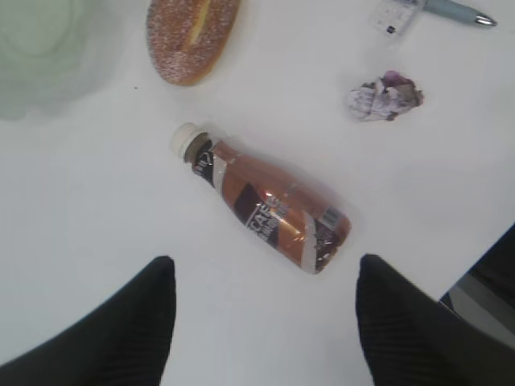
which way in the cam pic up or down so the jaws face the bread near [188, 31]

Up

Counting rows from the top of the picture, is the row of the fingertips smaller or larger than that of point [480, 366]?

Smaller

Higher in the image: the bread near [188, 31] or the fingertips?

The bread near [188, 31]

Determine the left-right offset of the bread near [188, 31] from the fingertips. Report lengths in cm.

5.9 cm to the left

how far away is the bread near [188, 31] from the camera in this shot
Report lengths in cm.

31.2 cm

